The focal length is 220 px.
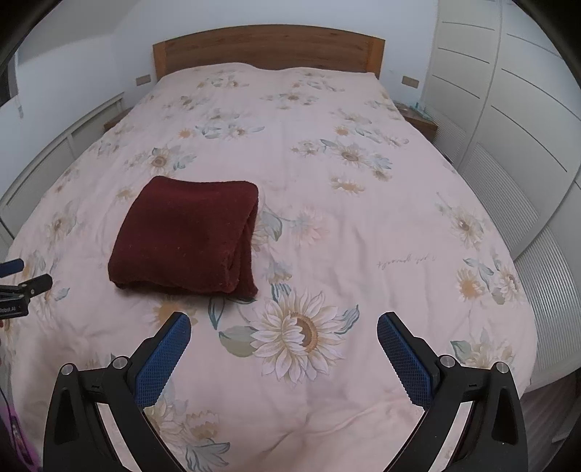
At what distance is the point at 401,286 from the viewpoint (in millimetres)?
346

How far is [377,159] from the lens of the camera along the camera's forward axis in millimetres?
601

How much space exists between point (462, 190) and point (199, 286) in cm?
79.5

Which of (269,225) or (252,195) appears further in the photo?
(269,225)

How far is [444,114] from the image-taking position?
48.31 inches

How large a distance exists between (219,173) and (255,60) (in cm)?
143.8

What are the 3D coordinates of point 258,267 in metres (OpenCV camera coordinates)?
(-0.047, 0.033, 0.365)

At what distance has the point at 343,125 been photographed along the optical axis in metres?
0.76

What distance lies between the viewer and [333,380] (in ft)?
0.84

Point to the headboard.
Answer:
(268, 47)

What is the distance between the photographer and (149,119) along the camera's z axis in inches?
32.08

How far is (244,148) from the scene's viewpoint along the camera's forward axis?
597 millimetres

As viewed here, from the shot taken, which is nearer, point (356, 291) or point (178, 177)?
point (356, 291)

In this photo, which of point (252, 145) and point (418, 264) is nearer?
point (418, 264)

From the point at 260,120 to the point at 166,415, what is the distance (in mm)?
896

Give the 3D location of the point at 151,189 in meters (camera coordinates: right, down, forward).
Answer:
(-0.255, -0.109, 0.357)

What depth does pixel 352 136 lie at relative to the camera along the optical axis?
69.8cm

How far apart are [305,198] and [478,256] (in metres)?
0.45
